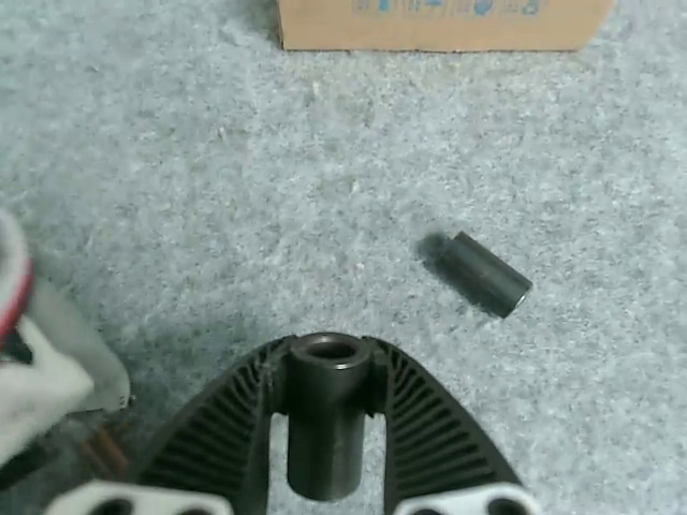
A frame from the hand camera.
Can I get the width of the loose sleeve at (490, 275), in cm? about 2.0 cm
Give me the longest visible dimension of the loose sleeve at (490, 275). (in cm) about 3.5 cm
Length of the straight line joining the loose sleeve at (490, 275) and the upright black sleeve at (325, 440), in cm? about 9.3 cm
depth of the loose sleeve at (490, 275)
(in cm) about 17.9 cm
